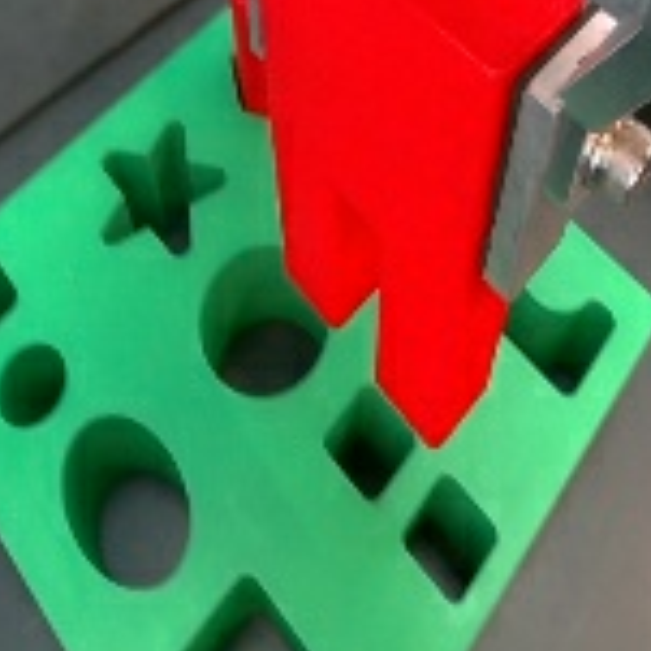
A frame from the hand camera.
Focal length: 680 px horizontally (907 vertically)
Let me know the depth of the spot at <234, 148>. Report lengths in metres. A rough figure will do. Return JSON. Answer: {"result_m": 0.31}
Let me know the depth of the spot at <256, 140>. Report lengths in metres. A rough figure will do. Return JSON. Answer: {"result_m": 0.31}
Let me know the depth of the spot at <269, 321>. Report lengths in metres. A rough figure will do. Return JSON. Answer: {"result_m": 0.33}
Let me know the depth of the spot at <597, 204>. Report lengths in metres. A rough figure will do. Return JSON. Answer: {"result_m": 0.36}
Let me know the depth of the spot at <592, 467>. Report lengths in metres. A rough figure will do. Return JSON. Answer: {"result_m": 0.31}
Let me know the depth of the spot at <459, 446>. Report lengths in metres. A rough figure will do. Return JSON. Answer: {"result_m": 0.26}
